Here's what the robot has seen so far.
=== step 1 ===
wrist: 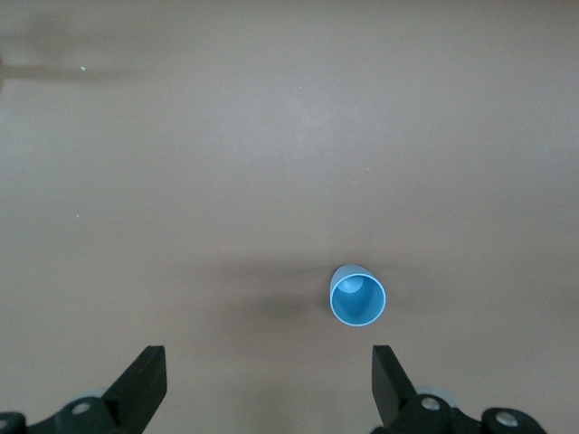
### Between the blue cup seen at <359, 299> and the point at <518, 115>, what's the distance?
38.7 centimetres

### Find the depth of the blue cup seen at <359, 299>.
57.0 centimetres

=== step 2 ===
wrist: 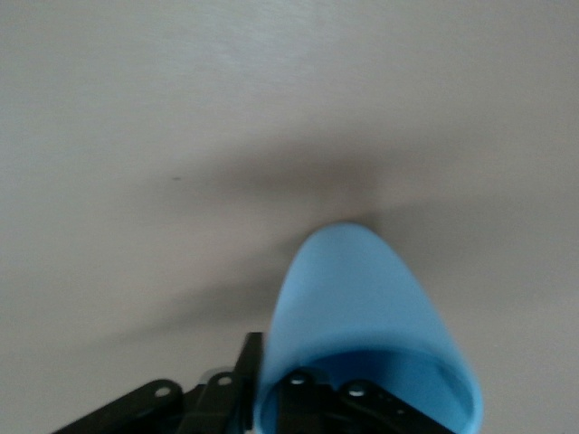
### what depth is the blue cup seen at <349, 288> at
14.1 centimetres

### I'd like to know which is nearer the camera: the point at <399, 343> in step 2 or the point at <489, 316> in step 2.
the point at <399, 343> in step 2

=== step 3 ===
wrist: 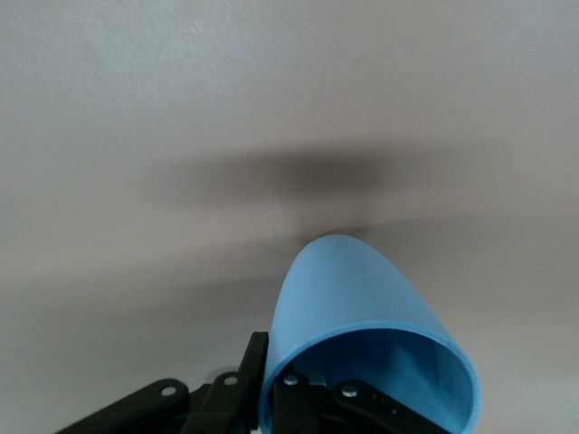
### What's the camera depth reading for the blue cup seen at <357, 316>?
11.1 centimetres

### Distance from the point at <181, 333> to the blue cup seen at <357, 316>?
17.7 centimetres

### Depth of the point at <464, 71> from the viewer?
20.6 centimetres

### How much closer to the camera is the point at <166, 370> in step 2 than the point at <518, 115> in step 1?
31.4 centimetres

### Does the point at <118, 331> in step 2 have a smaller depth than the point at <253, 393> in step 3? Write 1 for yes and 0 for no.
0

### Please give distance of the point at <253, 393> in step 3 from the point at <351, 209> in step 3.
13.6 centimetres

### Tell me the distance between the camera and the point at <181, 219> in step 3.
21.9 centimetres

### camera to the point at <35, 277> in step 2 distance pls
21.0 centimetres

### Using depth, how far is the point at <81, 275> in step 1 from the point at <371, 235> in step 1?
50.9 centimetres

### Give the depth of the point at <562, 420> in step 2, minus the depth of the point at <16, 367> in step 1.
-38.0 centimetres

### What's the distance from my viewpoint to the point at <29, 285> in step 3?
22.4 centimetres

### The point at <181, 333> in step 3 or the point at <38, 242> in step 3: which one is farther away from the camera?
the point at <181, 333> in step 3

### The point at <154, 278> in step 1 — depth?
60.6 centimetres

